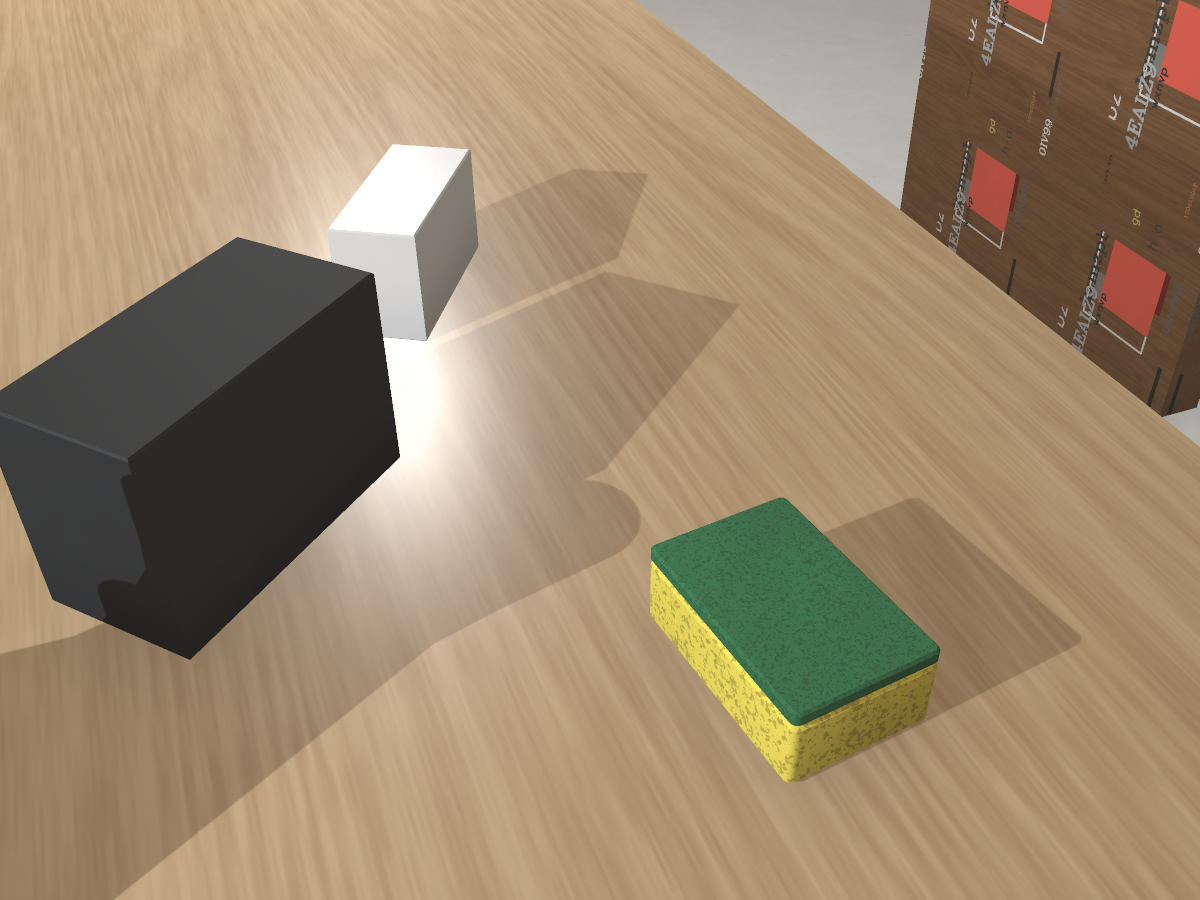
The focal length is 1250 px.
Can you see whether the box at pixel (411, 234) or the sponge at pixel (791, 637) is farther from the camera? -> box
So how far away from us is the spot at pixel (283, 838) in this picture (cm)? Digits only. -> 38.3
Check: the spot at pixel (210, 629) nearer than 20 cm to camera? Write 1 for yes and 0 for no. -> 0
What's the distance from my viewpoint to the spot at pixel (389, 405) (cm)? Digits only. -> 51.2
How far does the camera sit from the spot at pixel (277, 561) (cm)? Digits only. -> 47.2
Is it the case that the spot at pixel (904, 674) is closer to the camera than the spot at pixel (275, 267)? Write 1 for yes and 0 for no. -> 1
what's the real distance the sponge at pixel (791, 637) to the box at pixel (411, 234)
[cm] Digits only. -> 27.6
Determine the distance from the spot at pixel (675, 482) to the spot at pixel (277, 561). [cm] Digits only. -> 16.2
